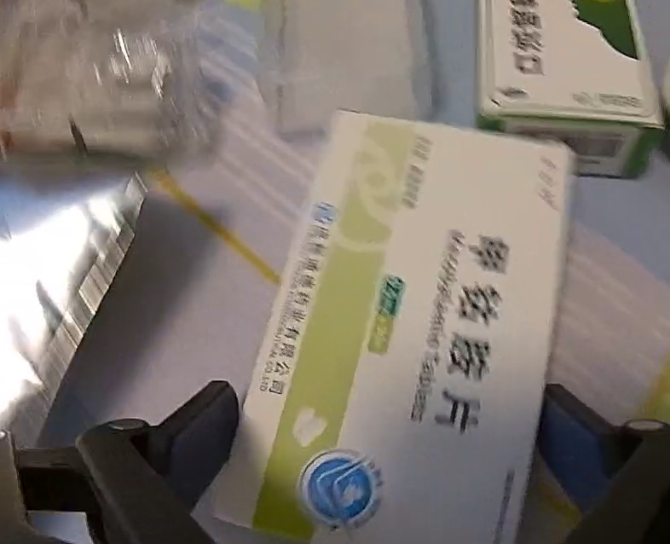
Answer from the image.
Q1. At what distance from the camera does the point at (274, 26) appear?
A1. about 24.0 cm

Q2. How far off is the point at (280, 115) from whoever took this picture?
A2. about 22.1 cm

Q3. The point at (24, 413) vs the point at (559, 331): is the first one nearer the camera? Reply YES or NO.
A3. YES

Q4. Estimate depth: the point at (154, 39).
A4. about 21.1 cm

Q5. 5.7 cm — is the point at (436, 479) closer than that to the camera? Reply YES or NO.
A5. NO

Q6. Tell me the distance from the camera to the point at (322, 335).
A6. about 15.2 cm

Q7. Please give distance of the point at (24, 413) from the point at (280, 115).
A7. about 13.3 cm

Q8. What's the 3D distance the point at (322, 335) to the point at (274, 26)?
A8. about 14.5 cm

